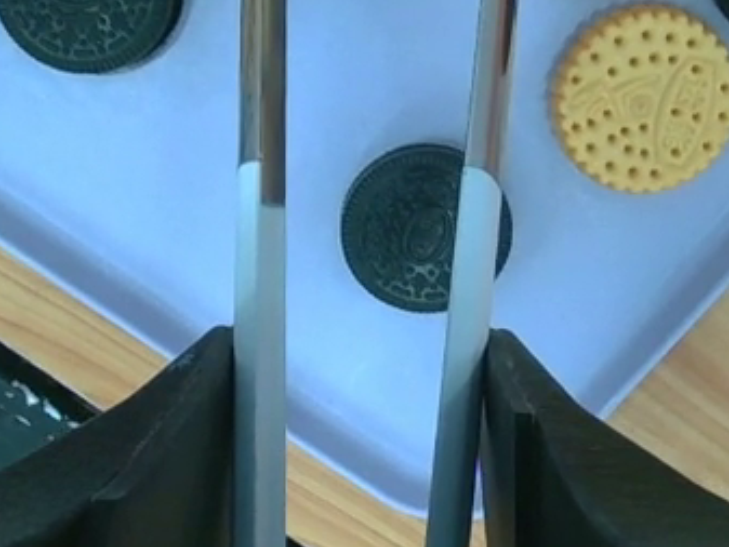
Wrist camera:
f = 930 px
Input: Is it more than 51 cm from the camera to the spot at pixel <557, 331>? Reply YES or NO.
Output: NO
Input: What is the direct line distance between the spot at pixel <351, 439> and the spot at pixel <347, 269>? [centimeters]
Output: 5.4 cm
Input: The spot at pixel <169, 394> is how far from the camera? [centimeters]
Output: 11.3 cm
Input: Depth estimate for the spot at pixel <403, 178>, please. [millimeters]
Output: 245 mm
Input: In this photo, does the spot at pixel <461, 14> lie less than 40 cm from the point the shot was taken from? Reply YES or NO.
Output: YES
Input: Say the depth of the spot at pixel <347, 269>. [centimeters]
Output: 26.6 cm
